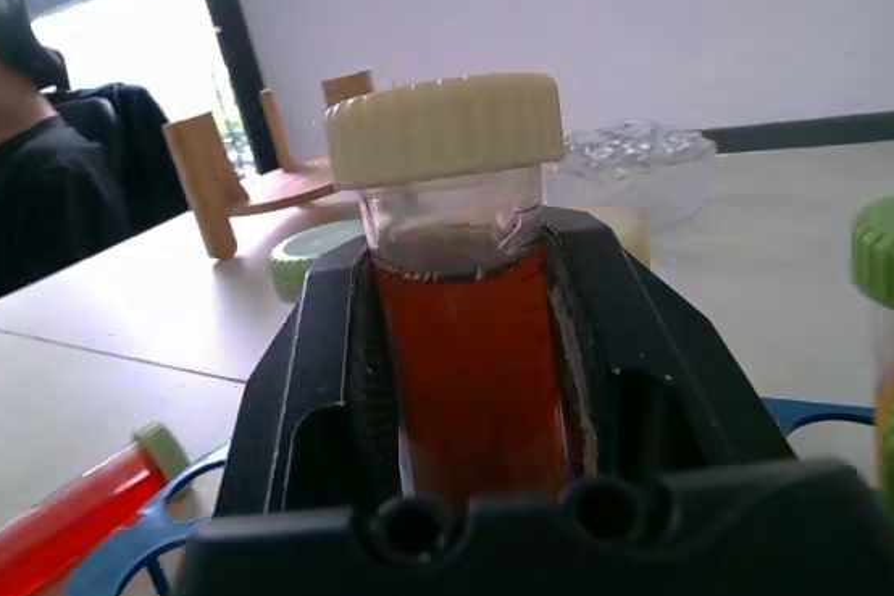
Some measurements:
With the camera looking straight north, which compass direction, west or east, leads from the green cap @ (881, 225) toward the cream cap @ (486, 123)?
West.
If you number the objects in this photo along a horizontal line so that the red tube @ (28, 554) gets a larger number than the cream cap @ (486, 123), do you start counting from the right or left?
Right.
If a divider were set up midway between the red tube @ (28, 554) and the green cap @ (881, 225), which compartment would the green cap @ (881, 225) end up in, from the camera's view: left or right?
Right.
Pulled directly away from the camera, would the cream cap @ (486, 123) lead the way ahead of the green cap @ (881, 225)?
No.
